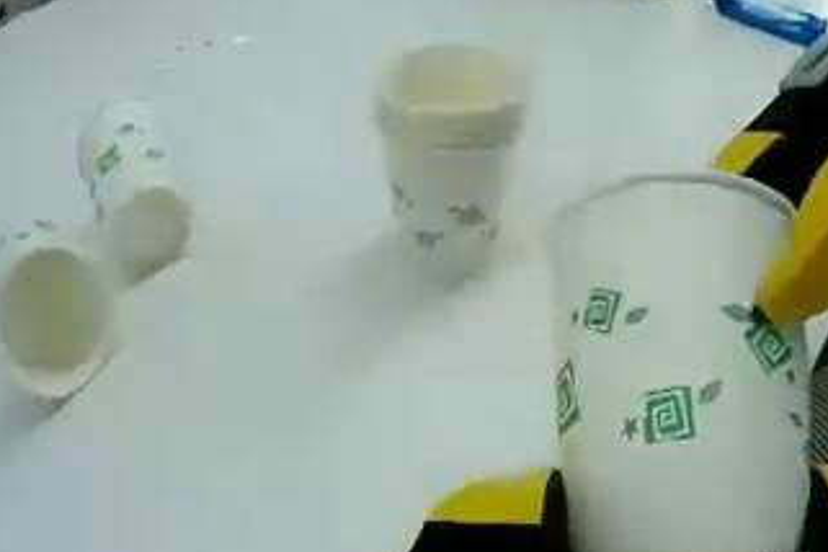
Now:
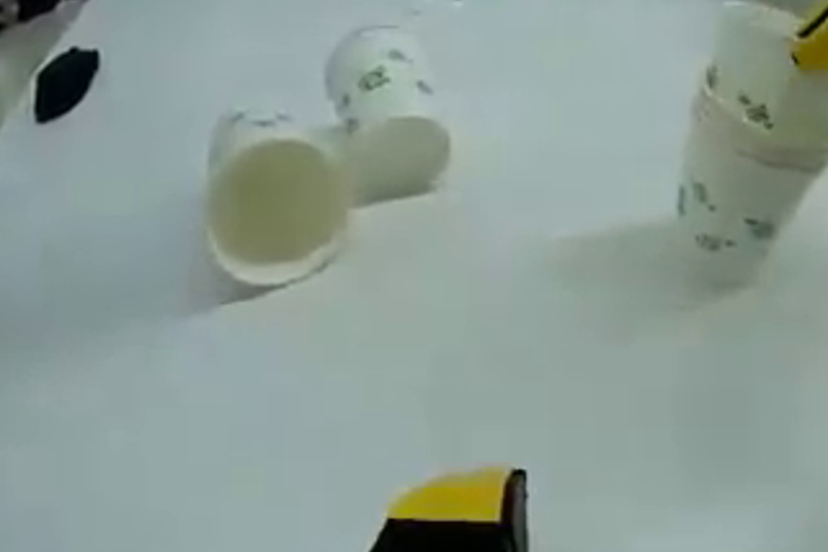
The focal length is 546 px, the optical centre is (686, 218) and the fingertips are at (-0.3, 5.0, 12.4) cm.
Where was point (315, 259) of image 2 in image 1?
[100, 354]
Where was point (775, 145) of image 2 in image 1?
[459, 128]
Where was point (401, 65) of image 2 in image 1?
[132, 138]
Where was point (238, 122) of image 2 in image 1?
[3, 244]
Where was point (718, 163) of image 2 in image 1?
[412, 161]
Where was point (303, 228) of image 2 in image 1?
[81, 327]
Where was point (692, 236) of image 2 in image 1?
[414, 235]
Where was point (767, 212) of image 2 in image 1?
[470, 195]
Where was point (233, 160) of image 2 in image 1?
[3, 284]
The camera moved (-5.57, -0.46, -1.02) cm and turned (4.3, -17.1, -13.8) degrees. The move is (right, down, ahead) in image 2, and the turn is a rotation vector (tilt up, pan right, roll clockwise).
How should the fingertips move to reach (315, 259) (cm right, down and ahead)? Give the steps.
Match in image 1: (100, 354)
Lens distortion: too large to triangulate
Depth ≈ 22.0 cm
Right of the camera ≈ -17.9 cm
Down from the camera ≈ 2.0 cm
From the fingertips = (right, down, depth) − fingertips = (-17.9, 2.0, 22.0) − (-0.3, 5.0, 12.4) = (-17.6, -3.0, 9.6) cm
Is that point where the fingertips would close? no
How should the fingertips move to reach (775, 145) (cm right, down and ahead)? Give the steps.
Match in image 1: (459, 128)
Lens distortion: too large to triangulate
Depth ≈ 23.1 cm
Right of the camera = (x − centre x) × depth / focal length = (775 − 686) × 23.1 / 546 = 3.8 cm
Down from the camera = (y − centre y) × depth / focal length = (145 − 218) × 23.1 / 546 = -3.1 cm
From the fingertips = (right, down, depth) − fingertips = (3.8, -3.1, 23.1) − (-0.3, 5.0, 12.4) = (4.1, -8.1, 10.7) cm
Is that point where the fingertips would close? no
